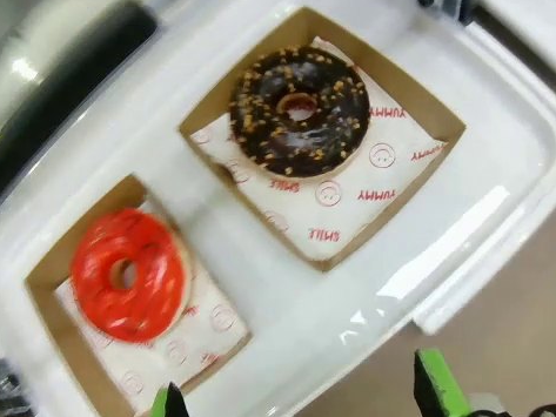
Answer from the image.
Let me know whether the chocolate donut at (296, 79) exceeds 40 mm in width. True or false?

True.

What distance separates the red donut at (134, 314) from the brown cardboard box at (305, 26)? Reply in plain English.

approx 229 mm

